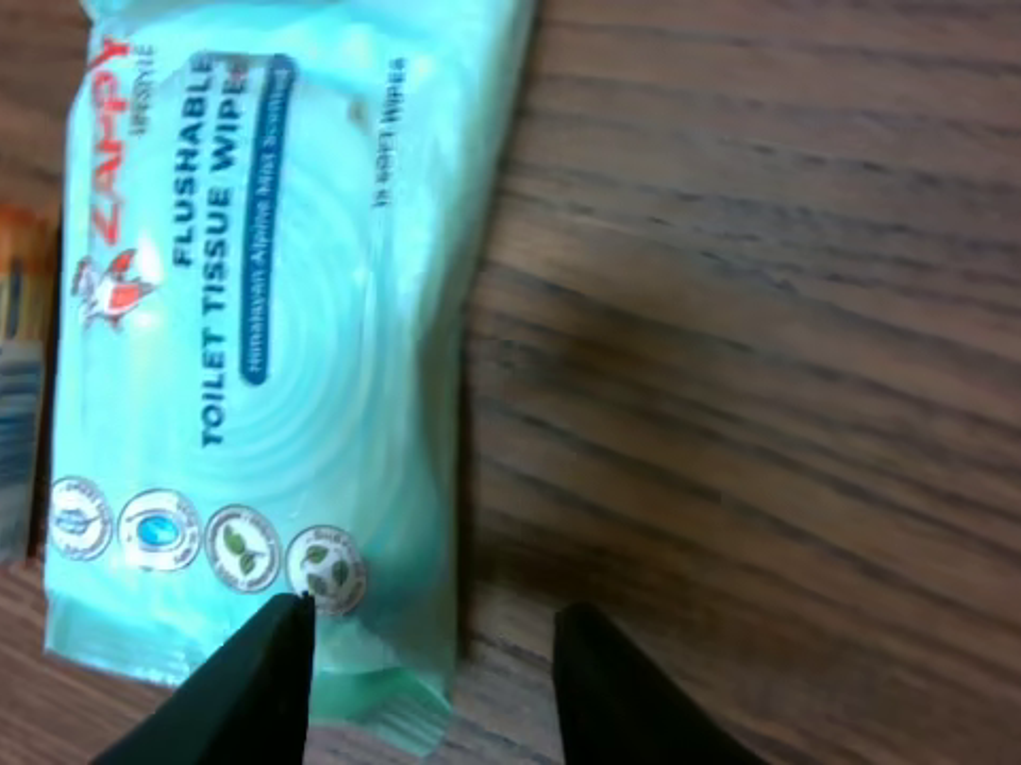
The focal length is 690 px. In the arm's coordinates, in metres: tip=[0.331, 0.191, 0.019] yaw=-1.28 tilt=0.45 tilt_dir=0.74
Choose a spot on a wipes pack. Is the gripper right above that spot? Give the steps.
Wipes pack: at (275, 319)
Going straight down, the gripper lands at: (458, 594)
Offset right in the image ~ -0.026 m
Offset up in the image ~ 0.043 m
Image right, in the arm's axes = (cos(yaw), sin(yaw)) = (cos(-1.28), sin(-1.28)) = (0.287, -0.958)
Image up, in the arm's axes = (-sin(yaw), cos(yaw)) = (0.958, 0.287)
Move = offset right * image right + offset up * image up = -0.026 * (0.287, -0.958) + 0.043 * (0.958, 0.287) = (0.034, 0.037) m
New position = tip + move = (0.331, 0.191) + (0.034, 0.037) = (0.365, 0.228) m
Length of the move = sqrt(0.034**2 + 0.037**2) = 0.050 m
Lined up (within 0.02 m)? 0.050 >= 0.02, so no
